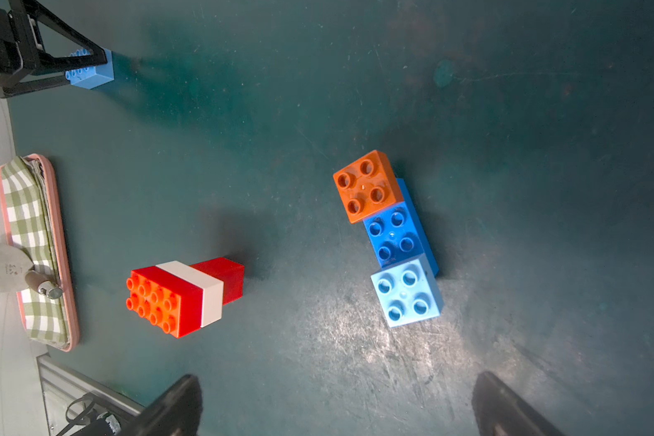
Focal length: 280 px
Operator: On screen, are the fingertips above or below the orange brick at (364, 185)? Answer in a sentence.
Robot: The fingertips appear below the orange brick at (364, 185) in the shot.
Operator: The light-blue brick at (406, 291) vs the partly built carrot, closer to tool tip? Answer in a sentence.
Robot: Of the light-blue brick at (406, 291) and the partly built carrot, the one the claw is nearest to is the light-blue brick.
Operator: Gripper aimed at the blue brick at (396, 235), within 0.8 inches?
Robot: No.
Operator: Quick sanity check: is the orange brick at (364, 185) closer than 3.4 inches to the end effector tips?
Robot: No.
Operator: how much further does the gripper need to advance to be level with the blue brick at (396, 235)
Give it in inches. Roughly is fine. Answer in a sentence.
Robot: Along the gripper's pointing direction, the blue brick at (396, 235) lies ahead of the fingertips by 4 inches.
